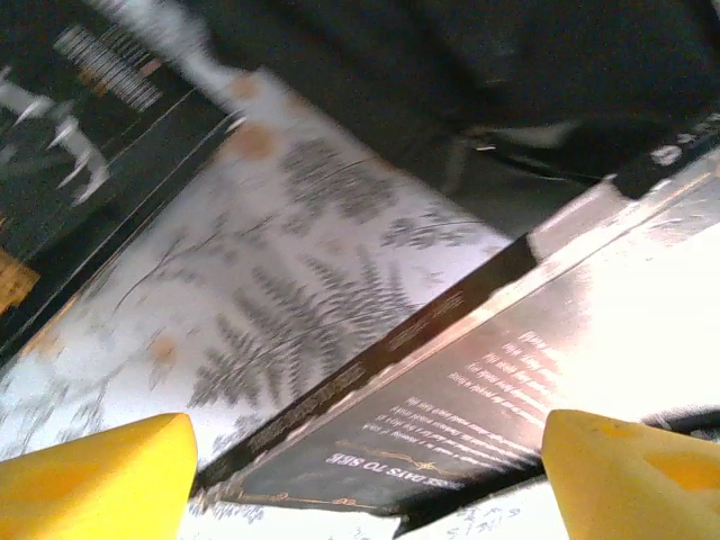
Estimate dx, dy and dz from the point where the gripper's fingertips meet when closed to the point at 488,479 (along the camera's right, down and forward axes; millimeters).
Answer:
(54, 59, 100)

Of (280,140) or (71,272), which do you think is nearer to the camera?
(71,272)

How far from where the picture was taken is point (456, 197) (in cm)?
31.5

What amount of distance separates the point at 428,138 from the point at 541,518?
27.7cm

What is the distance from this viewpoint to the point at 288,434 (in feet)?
0.424

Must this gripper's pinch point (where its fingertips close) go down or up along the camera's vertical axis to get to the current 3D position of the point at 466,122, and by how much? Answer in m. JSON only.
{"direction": "up", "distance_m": 0.116}

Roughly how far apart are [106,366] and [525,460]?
0.220 metres

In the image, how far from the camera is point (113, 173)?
24.8 cm

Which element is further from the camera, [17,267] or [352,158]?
[352,158]

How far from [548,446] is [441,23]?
0.215 meters

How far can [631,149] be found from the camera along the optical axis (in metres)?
0.242

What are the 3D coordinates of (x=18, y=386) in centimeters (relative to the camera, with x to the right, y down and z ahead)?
(-17.9, 6.0, 22.5)

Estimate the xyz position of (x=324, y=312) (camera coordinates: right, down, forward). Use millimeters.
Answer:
(-26, 27, 289)

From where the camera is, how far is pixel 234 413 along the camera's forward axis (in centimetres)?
25.7

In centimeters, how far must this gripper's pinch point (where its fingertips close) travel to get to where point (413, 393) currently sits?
3.4

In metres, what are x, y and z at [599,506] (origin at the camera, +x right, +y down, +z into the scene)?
(0.040, 0.040, 0.073)

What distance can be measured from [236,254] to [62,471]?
0.695 feet

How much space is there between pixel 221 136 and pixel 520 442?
0.240 metres

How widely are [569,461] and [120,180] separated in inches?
10.20

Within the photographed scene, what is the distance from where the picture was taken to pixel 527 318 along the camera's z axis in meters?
0.109

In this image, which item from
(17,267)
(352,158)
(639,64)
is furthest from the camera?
(352,158)

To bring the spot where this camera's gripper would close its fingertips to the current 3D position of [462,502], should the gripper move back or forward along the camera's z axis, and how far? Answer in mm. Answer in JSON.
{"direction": "forward", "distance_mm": 114}

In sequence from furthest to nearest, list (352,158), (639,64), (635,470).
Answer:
(352,158) → (639,64) → (635,470)

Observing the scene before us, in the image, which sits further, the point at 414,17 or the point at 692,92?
the point at 692,92

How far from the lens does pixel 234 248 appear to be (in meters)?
0.277

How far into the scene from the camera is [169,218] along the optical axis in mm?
267

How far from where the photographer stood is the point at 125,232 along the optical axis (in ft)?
0.806
